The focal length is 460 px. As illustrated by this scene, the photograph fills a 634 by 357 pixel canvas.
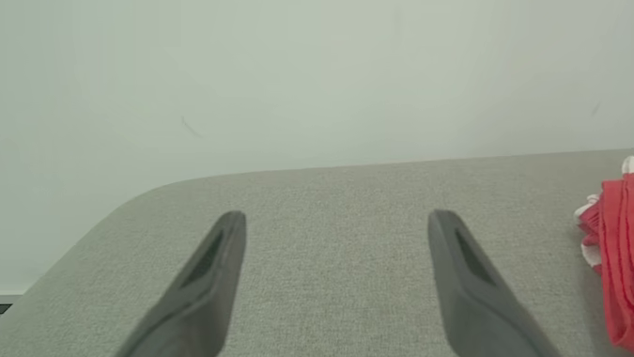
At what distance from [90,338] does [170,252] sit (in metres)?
0.10

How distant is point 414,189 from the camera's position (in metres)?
0.43

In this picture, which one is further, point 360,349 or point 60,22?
point 60,22

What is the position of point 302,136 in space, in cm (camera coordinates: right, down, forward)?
(-2.0, -6.2, 68.7)

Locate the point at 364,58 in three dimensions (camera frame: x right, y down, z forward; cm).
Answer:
(6.6, -16.4, 63.6)

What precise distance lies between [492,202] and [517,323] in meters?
0.33

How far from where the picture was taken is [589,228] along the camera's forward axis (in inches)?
11.99

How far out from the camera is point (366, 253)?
34.0 centimetres

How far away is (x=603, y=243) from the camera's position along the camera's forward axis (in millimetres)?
265

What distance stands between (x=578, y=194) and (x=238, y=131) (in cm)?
47.3

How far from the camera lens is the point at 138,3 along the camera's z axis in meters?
0.65

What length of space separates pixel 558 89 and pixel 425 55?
0.19 m

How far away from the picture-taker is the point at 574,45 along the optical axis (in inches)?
23.50

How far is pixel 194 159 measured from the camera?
28.37 inches

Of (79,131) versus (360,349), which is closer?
(360,349)

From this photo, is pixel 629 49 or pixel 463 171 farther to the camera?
pixel 629 49

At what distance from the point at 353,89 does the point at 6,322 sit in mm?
485

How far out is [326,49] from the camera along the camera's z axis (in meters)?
0.64

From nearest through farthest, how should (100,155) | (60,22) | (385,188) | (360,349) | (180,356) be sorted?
(180,356)
(360,349)
(385,188)
(60,22)
(100,155)

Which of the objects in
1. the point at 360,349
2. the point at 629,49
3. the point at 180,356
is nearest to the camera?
the point at 180,356

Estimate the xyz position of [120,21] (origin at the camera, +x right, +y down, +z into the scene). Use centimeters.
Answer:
(-27.4, -22.0, 65.8)

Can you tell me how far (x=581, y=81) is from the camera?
2.010 ft

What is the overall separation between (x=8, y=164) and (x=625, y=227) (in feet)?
2.84
